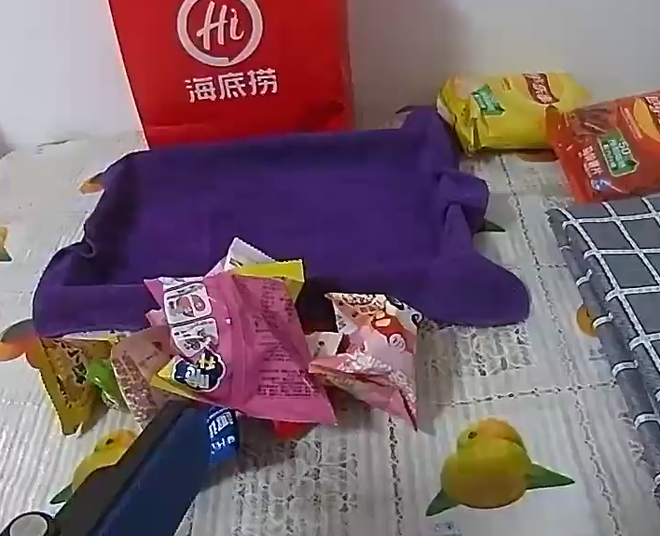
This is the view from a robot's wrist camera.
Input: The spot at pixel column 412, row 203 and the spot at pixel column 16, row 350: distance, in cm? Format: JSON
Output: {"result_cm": 37.9}
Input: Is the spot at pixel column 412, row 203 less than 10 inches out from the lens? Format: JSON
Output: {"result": false}
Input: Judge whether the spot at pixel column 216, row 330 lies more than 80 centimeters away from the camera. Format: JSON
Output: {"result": false}
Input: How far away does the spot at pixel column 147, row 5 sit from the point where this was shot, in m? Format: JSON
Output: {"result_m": 0.494}
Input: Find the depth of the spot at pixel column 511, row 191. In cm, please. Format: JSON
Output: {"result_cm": 51.9}
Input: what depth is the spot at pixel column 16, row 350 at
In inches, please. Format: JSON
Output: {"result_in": 17.4}
